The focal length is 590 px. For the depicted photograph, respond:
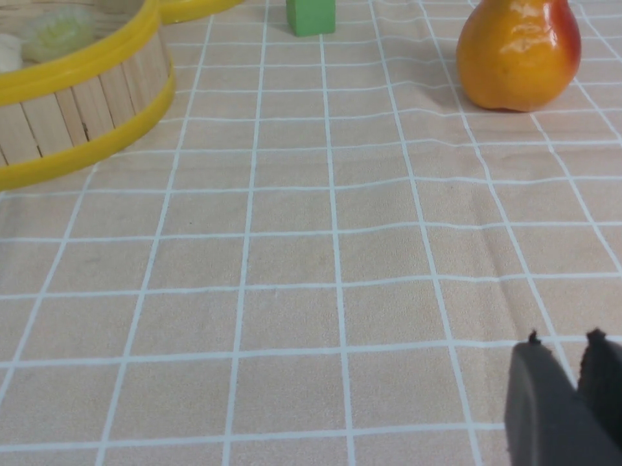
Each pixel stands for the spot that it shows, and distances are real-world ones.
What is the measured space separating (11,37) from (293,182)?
0.212 metres

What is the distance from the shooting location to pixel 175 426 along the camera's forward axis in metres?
0.242

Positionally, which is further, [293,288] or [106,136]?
[106,136]

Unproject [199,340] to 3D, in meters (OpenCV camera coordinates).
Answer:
(-0.052, 0.050, 0.274)

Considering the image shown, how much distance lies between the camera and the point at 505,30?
1.244ft

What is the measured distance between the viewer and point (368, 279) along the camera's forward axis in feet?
0.981

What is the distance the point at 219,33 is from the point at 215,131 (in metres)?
0.156

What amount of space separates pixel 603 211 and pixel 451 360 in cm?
14.6

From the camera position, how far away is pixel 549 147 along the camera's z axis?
0.384 m

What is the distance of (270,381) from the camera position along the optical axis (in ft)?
0.839

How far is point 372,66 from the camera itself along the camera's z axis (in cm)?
47.7

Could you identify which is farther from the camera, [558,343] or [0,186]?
[0,186]

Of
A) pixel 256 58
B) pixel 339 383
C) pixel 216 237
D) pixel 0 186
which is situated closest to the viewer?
pixel 339 383

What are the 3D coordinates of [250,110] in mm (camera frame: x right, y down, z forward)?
(-44, -89, 430)

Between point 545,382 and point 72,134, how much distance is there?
13.31 inches

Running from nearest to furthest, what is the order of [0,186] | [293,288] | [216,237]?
1. [293,288]
2. [216,237]
3. [0,186]

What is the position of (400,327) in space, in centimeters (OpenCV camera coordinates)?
(4.2, 4.5, 27.5)

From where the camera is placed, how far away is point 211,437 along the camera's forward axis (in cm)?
23.7

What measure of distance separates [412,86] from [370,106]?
0.044 meters

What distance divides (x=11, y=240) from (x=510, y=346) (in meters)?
0.268

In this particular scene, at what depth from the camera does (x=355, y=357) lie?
26.3 centimetres

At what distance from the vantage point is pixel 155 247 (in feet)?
1.060

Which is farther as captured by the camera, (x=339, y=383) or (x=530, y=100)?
(x=530, y=100)
